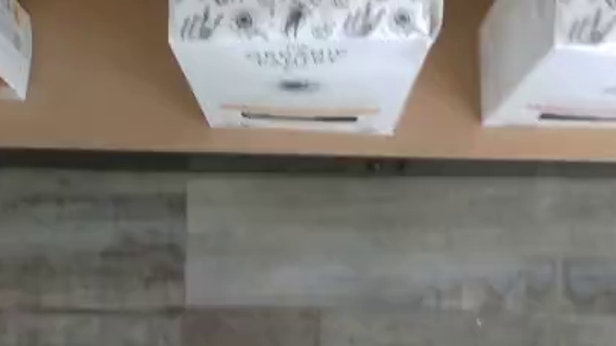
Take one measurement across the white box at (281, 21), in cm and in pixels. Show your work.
Physical size ≈ 12.2 cm
Edges: (170, 21), (440, 23)
Size in pixels = √((440 − 170)² + (23 − 21)²) = 270 px
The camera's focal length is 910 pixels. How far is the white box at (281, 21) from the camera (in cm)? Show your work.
Distance from the camera = focal length × physical size ÷ size in pixels = 910 × 12.2 ÷ 270 = 41.1 cm
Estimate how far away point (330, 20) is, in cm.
41.1
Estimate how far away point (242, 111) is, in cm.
54.8
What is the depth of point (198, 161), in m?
0.654
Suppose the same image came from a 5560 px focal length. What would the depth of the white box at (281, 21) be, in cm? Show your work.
Distance from the camera = focal length × physical size ÷ size in pixels = 5560 × 12.2 ÷ 270 = 251.2 cm
